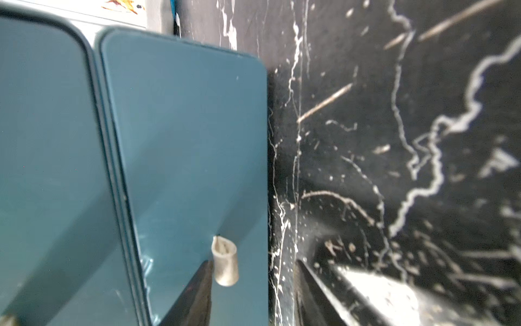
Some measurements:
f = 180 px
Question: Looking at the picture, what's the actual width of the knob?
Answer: around 11 mm

